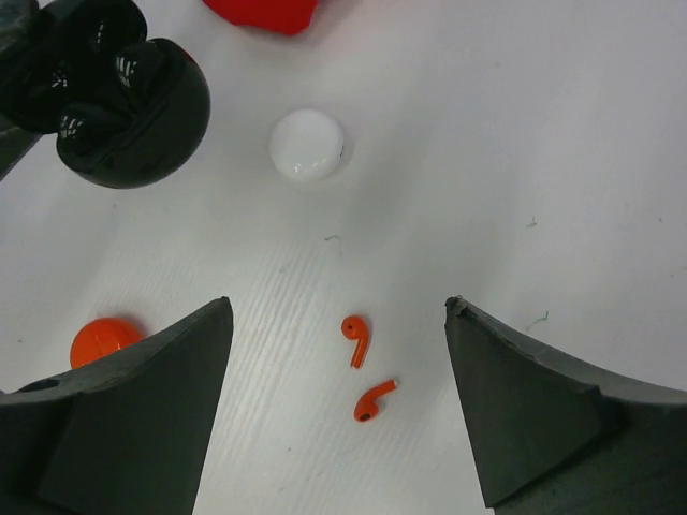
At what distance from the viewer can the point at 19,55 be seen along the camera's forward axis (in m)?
0.11

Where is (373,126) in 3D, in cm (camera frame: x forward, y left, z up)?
(28.1, -2.0, 8.9)

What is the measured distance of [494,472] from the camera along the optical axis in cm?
10.4

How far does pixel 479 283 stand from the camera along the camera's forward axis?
256 mm

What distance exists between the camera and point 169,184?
0.30 metres

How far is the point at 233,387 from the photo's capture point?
0.27m

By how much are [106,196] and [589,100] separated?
33.9cm

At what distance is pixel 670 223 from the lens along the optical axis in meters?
0.24

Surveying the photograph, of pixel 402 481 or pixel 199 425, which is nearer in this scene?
pixel 199 425

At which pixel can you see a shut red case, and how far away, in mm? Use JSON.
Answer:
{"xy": [102, 341], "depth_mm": 275}

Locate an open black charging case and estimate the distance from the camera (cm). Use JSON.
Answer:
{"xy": [123, 107], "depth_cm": 11.7}

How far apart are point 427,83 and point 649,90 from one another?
134 millimetres

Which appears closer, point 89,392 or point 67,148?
point 89,392

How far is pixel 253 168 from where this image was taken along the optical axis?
0.960 ft

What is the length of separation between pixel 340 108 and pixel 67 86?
7.70 inches

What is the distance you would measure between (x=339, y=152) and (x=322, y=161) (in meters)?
0.01

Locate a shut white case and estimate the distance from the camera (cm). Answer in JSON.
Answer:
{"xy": [308, 145], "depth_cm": 26.7}

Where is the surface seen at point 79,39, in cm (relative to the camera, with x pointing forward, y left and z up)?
(11.2, 7.1, 6.0)

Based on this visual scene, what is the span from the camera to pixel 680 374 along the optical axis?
0.756 ft

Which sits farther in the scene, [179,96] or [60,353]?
[60,353]
